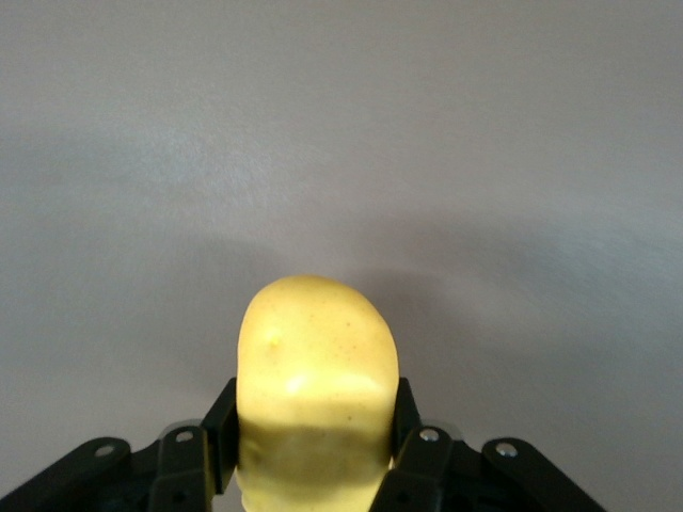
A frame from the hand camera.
**Judge whether point x=238, y=273 lies more than 400 millimetres away from the camera. Write 1 for yes and 0 for no.**
0

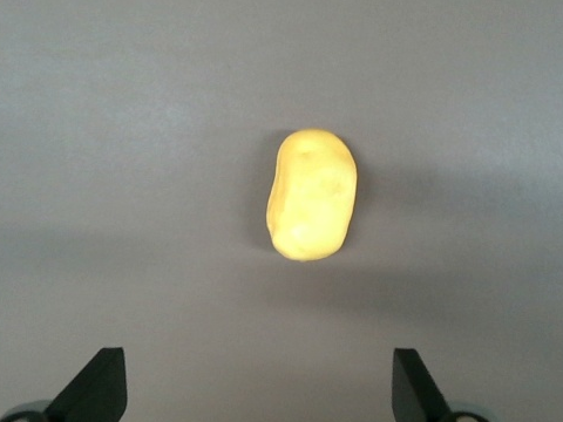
**Judge whether point x=436, y=332 lies more than 800 millimetres away from the camera. Write 1 for yes and 0 for no.**
0

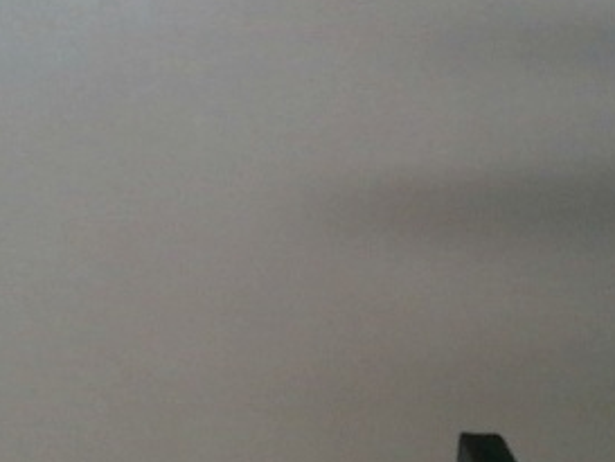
**Judge whether point x=172, y=244 lies more than 300 millimetres away from the camera. Write 1 for yes and 0 for no.**
1

